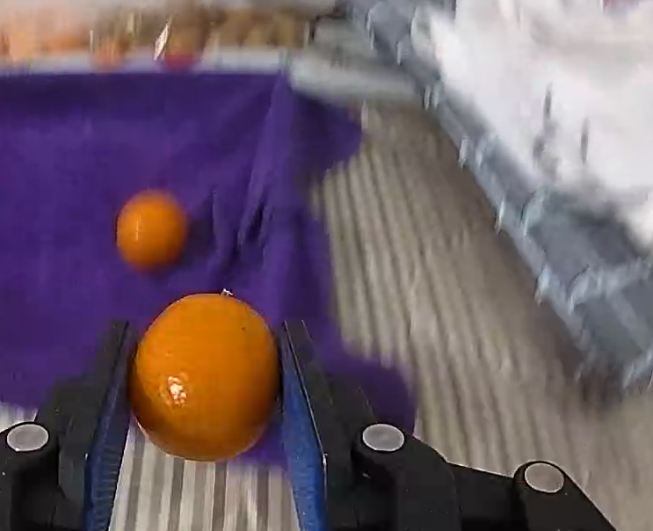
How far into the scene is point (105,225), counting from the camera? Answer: 9.9 in
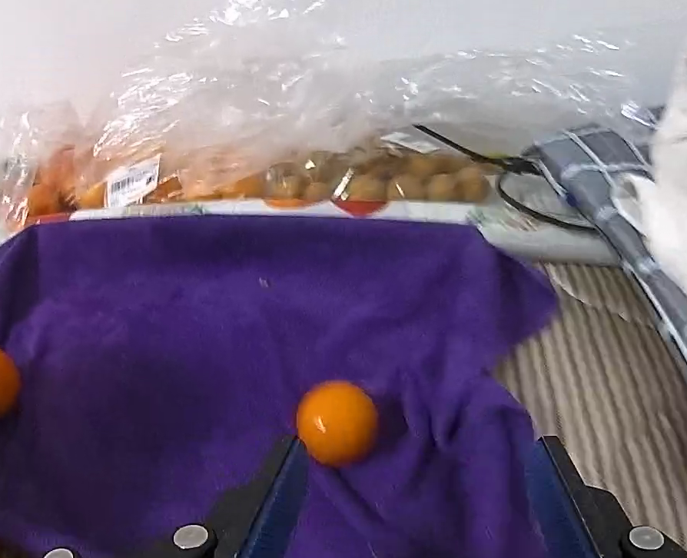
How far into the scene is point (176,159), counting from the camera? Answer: 13.8 in
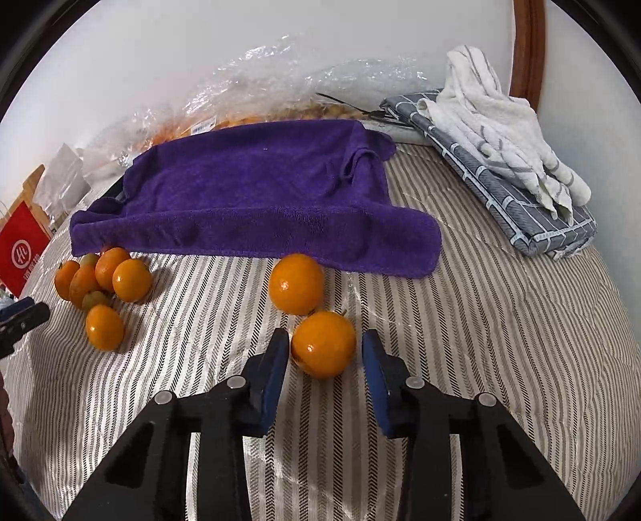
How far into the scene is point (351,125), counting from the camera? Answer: 10.3 in
